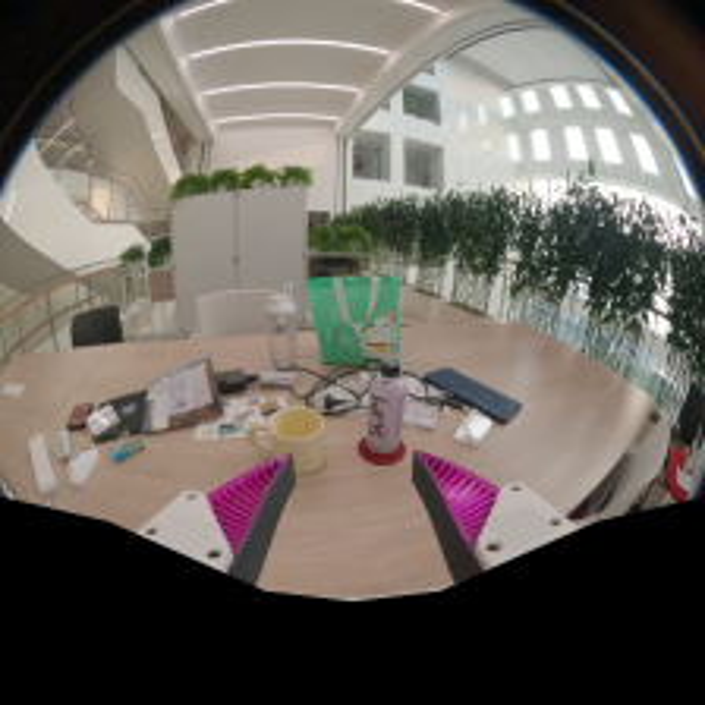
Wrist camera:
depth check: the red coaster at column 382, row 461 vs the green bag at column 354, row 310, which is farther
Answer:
Probably the green bag.
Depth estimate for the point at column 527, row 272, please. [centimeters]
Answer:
The camera is 233.4 centimeters from the point at column 527, row 272.
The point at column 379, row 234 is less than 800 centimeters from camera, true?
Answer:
Yes.
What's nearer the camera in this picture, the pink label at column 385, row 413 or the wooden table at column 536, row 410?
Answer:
It looks like the pink label is nearer.
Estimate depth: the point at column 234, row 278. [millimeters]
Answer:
Its depth is about 2759 millimeters.
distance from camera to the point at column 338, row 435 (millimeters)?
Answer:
Close to 531 millimeters.
